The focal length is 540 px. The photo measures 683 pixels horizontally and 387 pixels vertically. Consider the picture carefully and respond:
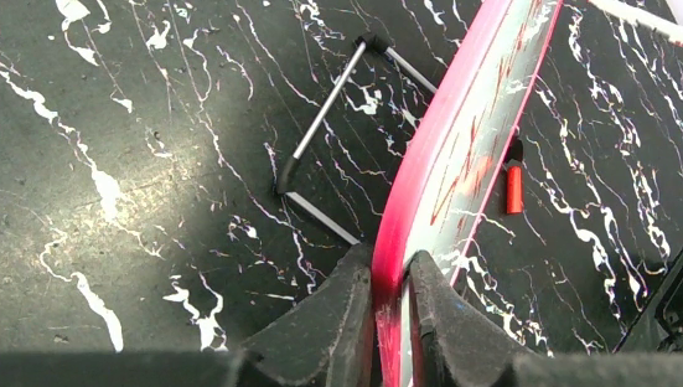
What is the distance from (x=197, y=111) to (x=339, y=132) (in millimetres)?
99

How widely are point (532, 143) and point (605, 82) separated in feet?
0.520

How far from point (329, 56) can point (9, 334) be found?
258 millimetres

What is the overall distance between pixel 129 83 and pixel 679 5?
0.711 m

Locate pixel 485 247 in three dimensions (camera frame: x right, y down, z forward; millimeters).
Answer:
(119, 44, 432)

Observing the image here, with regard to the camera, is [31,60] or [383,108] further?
[383,108]

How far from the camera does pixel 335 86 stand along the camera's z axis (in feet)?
1.295

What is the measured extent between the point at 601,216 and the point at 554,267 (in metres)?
0.096

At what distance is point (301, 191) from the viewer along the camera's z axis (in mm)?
366

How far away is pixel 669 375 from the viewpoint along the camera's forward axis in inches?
1.21

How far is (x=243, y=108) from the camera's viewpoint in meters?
0.357

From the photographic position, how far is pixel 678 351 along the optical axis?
532mm

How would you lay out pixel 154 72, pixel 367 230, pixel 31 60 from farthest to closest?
pixel 367 230, pixel 154 72, pixel 31 60

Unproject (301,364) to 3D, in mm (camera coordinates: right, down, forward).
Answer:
(-5, 22, 71)

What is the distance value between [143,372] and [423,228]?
101 mm

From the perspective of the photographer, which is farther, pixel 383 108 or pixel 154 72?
pixel 383 108

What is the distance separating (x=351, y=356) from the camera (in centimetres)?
8.5

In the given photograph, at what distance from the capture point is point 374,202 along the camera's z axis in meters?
0.392

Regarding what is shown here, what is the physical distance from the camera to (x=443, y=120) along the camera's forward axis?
0.376 feet

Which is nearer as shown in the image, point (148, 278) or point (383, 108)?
point (148, 278)

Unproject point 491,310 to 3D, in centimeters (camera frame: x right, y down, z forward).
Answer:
(12.1, 9.4, 42.2)

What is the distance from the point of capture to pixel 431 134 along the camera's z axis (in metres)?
0.114

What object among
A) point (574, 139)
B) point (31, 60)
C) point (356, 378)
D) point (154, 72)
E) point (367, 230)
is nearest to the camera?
point (356, 378)
